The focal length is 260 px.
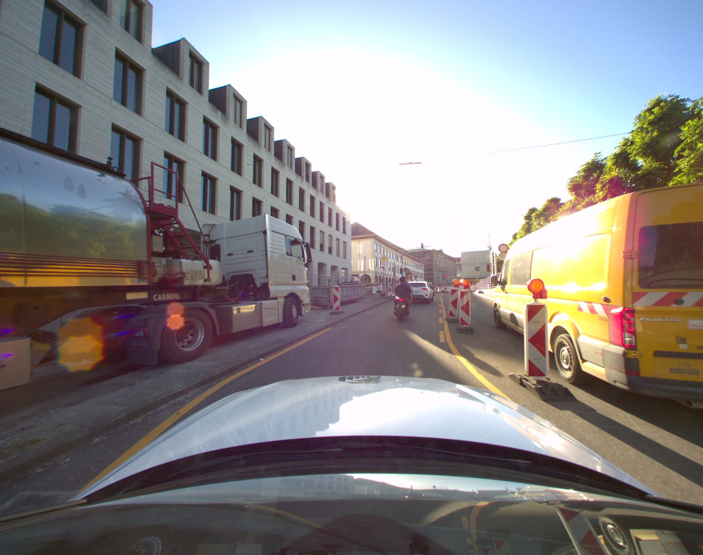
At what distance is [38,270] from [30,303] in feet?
1.93

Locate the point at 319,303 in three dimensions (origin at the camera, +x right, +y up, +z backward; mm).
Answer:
(-2073, -1515, -14861)

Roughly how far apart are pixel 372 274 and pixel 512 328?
4942cm

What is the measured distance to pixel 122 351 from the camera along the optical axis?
5393 mm

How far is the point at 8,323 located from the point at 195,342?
237cm

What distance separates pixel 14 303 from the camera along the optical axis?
3262mm

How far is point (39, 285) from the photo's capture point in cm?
320

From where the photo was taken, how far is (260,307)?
6909 millimetres

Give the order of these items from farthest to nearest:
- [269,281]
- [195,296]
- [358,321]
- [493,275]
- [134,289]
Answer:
[358,321], [493,275], [269,281], [195,296], [134,289]

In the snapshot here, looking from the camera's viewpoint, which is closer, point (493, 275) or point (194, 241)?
point (194, 241)

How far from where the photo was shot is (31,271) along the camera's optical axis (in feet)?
10.2

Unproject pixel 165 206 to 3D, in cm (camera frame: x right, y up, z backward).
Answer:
(-393, 141, -542)

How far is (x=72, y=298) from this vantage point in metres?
3.74

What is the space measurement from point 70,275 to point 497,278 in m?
9.13

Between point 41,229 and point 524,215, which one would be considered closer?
point 41,229

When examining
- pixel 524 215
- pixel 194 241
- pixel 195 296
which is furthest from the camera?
pixel 524 215

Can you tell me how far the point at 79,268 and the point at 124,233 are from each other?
2.53 feet

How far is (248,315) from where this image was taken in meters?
6.42

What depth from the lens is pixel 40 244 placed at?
3266mm

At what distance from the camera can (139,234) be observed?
14.2 ft

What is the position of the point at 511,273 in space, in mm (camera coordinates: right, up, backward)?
(3917, 65, -6621)

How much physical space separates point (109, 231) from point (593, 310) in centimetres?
673

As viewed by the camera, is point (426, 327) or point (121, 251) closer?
point (121, 251)
